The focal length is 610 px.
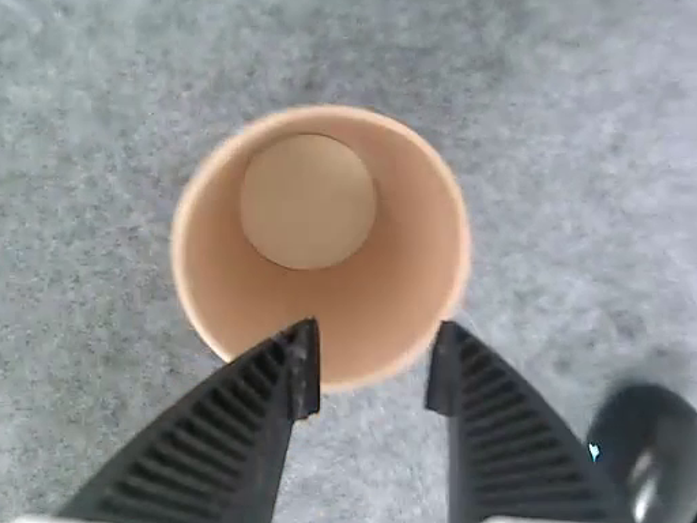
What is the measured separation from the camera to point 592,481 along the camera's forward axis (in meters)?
0.088

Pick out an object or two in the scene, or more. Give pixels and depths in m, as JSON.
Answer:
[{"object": "upright cup", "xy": [312, 237], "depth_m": 0.238}]

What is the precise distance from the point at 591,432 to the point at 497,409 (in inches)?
8.50

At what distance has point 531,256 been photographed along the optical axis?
260mm

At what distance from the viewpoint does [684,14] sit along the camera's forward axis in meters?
0.243

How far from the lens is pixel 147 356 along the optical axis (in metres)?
0.246

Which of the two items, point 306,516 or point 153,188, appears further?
point 306,516

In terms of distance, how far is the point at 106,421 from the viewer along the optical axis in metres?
0.250

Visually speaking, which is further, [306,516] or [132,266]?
[306,516]

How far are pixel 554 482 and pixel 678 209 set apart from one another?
21.8cm

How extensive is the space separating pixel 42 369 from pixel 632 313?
0.248 metres

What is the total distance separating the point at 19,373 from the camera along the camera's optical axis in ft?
0.789

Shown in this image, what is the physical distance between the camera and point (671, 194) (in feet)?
0.863

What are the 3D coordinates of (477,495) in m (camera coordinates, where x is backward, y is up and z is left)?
(-0.086, -0.033, -0.018)

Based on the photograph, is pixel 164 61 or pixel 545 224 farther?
pixel 545 224

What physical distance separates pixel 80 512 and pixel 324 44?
0.603 feet

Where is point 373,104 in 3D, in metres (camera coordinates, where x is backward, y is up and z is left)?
(-0.233, 0.060, -0.010)

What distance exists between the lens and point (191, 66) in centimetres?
22.1
